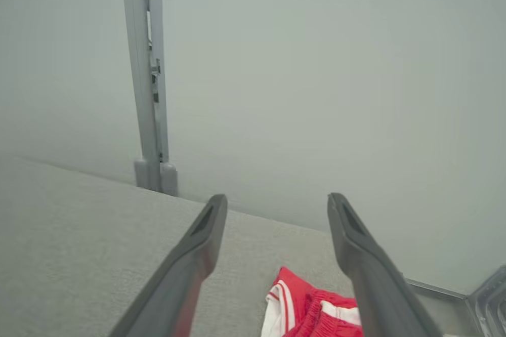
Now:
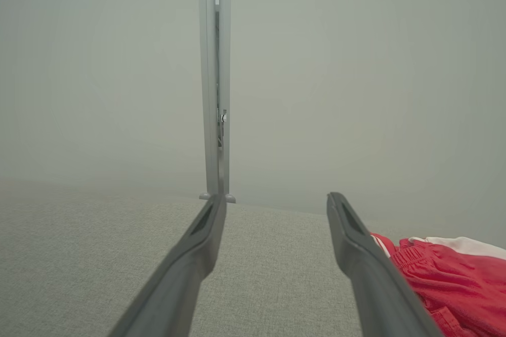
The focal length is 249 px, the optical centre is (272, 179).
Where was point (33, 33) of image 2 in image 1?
out of view
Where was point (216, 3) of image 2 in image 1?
out of view
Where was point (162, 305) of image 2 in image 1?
on the gripper
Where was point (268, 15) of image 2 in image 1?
out of view
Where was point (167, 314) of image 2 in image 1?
on the gripper
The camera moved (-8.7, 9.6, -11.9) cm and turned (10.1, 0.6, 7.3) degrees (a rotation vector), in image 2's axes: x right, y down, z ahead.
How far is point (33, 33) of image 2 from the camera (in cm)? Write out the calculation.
In image 1: out of view, so can't triangulate
Estimated depth ~ 69.2 cm
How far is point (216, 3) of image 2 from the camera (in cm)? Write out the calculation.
In image 1: out of view, so can't triangulate
Estimated depth ~ 62.1 cm
